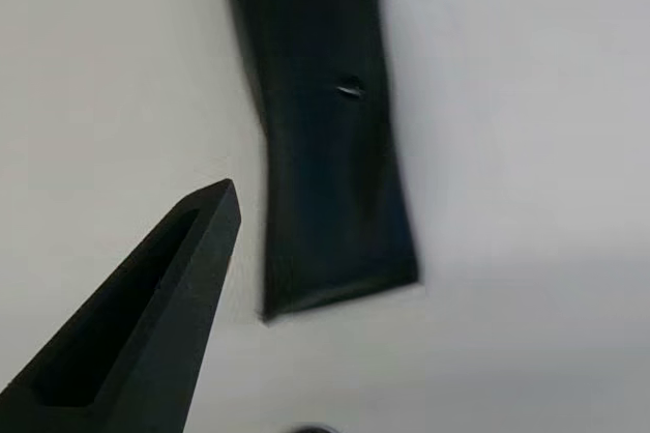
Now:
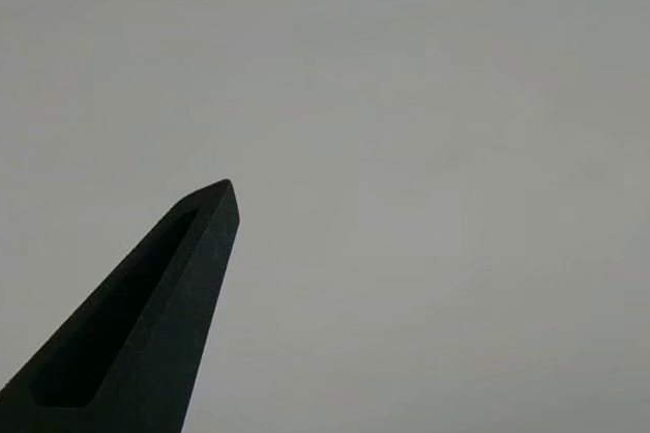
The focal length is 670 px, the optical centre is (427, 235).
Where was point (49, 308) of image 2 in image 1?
out of view
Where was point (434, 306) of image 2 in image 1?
out of view
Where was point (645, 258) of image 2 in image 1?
out of view
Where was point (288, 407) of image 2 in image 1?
out of view
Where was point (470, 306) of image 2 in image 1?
out of view
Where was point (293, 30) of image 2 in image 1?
out of view
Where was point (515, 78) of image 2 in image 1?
out of view
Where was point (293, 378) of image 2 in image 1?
out of view
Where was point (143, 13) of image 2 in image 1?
out of view
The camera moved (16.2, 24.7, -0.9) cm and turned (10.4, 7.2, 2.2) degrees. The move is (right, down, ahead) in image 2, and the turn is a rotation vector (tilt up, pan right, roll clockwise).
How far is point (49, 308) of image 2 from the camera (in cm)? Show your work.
Same point in image 1: out of view, so can't triangulate
Depth ≈ 25.4 cm
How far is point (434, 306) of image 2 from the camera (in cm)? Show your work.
Same point in image 1: out of view, so can't triangulate
Depth ≈ 26.5 cm
